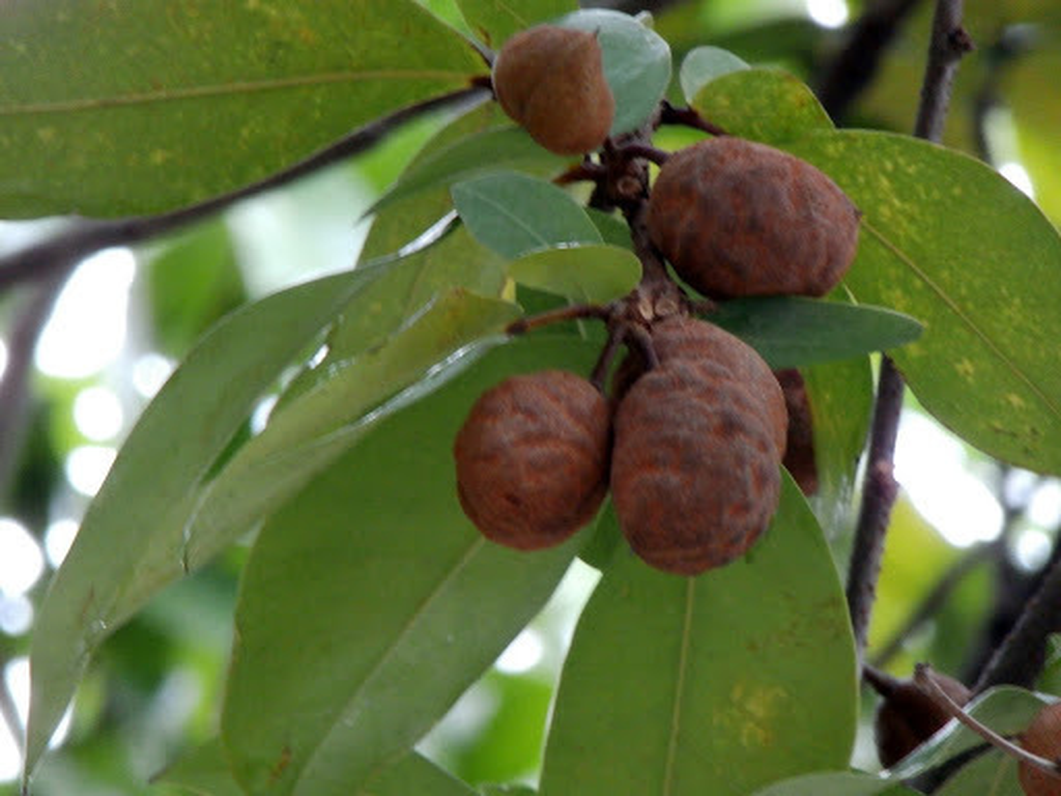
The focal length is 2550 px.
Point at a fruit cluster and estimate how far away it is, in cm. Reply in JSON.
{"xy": [674, 361], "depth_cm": 33.6}
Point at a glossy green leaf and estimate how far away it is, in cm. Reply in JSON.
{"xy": [164, 484], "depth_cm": 34.8}
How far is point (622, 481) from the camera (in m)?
0.328
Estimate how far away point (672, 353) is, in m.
0.341
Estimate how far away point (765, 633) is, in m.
0.386
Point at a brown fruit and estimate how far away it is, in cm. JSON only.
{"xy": [693, 469], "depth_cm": 32.4}
